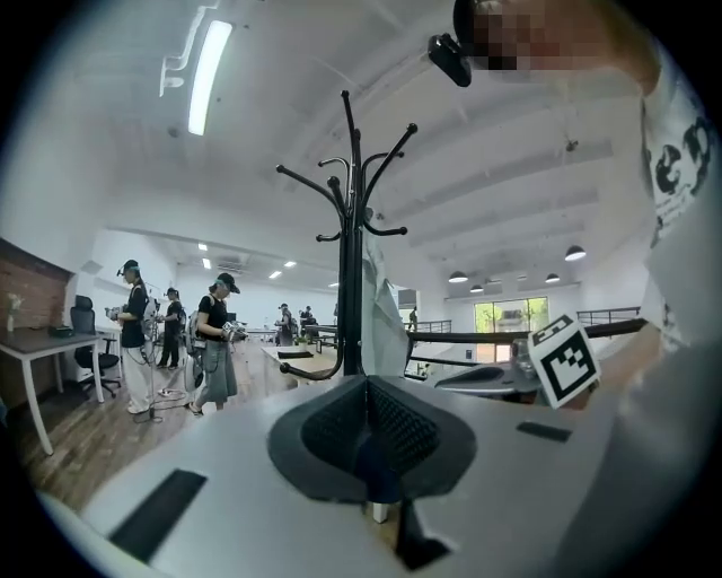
Looking at this photo, what's the depth of the garment seen at (380, 329)? Reply in plain English.
I'd say 45cm.
What's the depth to the stand seen at (351, 248)? Reply in plain English.
36cm.
checking depth order, the point at (290, 150) or the point at (314, 274) nearer the camera? Reply in plain English.
That's the point at (290, 150).
The point at (291, 226): how much farther than the point at (311, 177)? Reply in plain English.
40cm behind.
What's the spatial distance between the stand seen at (351, 248) and the garment seen at (380, 329)? Reply in plain English.
Just about 23cm.
From where this photo was taken, how far away is the point at (403, 365)? Reply in plain English.
Around 43cm.
The point at (280, 237) — depth? Reply in plain English.
The depth is 275cm.
Range to the point at (231, 161)? Reply in plain English.
Approximately 188cm.
